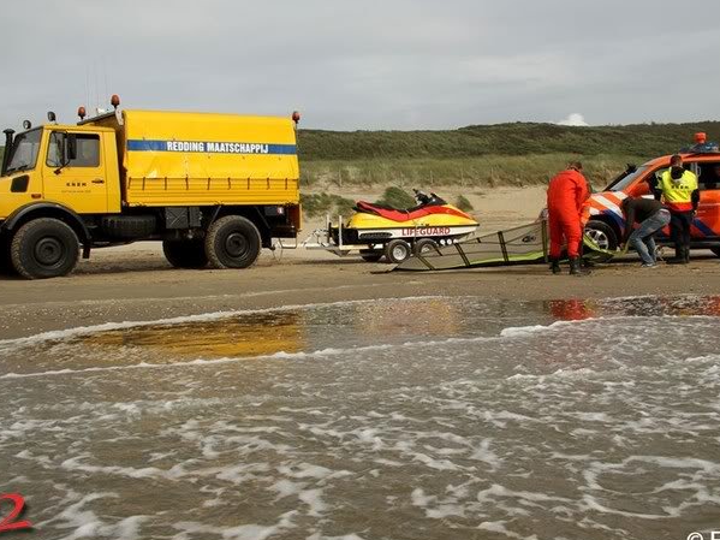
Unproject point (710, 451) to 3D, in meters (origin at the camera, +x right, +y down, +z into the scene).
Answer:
(1.66, 0.86, 3.77)

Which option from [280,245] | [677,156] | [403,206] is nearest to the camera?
[677,156]

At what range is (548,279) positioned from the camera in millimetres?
11522

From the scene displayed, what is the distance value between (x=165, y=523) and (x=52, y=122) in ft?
39.7

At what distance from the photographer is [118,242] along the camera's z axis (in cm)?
1416

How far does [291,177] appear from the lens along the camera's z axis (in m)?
15.3

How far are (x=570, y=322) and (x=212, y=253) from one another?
27.6ft

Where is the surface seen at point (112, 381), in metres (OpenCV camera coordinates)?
(-1.66, 0.75, 5.50)

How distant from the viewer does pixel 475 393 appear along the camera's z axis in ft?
16.2

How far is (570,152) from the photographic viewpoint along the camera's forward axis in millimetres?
67179

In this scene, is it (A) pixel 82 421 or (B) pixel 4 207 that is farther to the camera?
(B) pixel 4 207

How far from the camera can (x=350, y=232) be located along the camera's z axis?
15.0 m

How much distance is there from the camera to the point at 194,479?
356 centimetres

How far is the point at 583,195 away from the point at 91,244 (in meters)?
8.23

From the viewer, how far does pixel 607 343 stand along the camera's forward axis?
21.3 ft

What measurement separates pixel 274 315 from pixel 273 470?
4.96 meters

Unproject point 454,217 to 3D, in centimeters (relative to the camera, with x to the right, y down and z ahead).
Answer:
(182, -101, 1545)

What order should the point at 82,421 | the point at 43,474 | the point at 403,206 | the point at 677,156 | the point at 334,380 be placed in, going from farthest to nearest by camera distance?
the point at 403,206, the point at 677,156, the point at 334,380, the point at 82,421, the point at 43,474

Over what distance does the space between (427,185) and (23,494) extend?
31.1 m

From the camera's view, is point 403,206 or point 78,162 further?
point 403,206

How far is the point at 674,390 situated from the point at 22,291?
9.27 metres

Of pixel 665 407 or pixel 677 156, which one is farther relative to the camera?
pixel 677 156

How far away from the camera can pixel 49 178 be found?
531 inches
